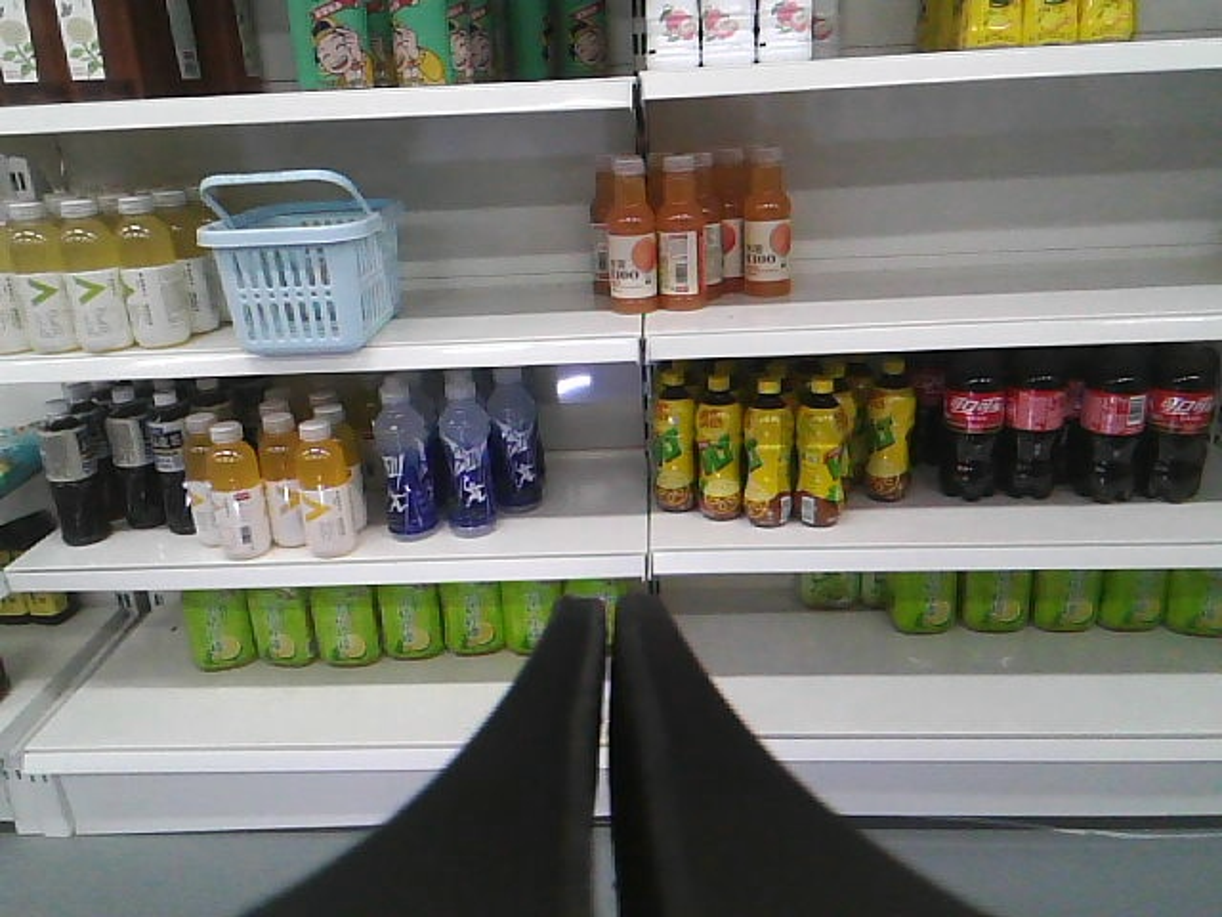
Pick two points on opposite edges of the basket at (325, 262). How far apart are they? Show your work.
True size ≈ 20.2 cm
Opposite edges: (216, 262), (398, 262)
Size in the image = 398 − 216 = 182 px
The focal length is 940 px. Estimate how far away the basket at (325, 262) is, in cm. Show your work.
Depth = focal length × true size ÷ size in the image = 940 × 20.2 ÷ 182 = 104.3 cm
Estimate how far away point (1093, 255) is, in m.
1.41
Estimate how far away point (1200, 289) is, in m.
1.22
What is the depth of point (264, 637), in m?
1.32
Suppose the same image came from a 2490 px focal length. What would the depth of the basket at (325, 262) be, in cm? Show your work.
Depth = focal length × true size ÷ size in the image = 2490 × 20.2 ÷ 182 = 276.4 cm
